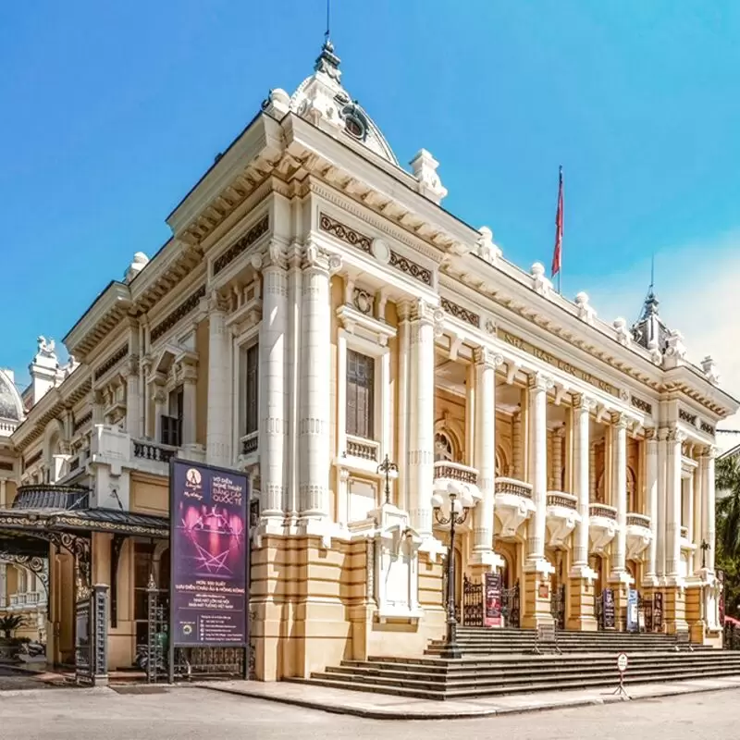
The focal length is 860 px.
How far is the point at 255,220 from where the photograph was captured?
21953 millimetres

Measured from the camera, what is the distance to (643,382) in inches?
1417

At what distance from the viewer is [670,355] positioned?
36.7 meters

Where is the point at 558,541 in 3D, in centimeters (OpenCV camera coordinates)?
(676, 616, 3088)

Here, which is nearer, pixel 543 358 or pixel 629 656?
pixel 629 656

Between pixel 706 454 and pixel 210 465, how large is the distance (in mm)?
28036

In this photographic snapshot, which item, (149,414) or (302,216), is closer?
(302,216)

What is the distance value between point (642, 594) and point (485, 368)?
1377 cm

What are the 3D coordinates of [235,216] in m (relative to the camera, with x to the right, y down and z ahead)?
(-3.56, -4.05, 22.75)

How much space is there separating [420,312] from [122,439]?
8.59 m

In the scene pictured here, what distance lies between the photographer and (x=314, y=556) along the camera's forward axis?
773 inches

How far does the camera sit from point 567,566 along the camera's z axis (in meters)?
31.5

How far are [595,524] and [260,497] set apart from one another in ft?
53.6

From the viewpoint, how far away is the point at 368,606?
19797 millimetres

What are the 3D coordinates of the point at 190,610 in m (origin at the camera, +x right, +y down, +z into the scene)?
(-3.78, 5.06, 18.05)

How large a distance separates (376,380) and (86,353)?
1640 cm

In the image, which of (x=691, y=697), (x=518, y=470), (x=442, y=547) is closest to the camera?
(x=691, y=697)

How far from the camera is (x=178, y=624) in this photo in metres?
17.8

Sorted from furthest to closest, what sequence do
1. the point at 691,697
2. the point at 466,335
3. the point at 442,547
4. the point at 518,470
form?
the point at 518,470 → the point at 466,335 → the point at 442,547 → the point at 691,697

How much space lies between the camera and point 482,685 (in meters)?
16.9

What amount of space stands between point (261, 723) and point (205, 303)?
45.3 feet

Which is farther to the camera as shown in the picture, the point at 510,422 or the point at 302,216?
the point at 510,422

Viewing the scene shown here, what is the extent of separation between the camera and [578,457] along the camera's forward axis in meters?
31.9
